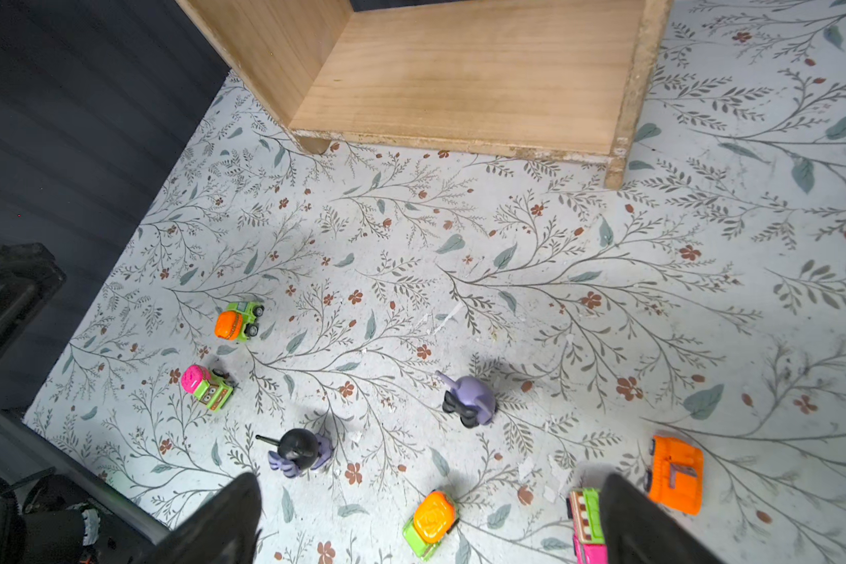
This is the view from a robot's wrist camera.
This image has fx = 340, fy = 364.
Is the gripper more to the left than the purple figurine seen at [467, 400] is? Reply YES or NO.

YES

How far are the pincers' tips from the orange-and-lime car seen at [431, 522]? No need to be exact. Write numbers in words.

nineteen centimetres

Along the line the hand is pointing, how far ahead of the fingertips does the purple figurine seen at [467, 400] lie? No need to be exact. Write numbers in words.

fourteen centimetres

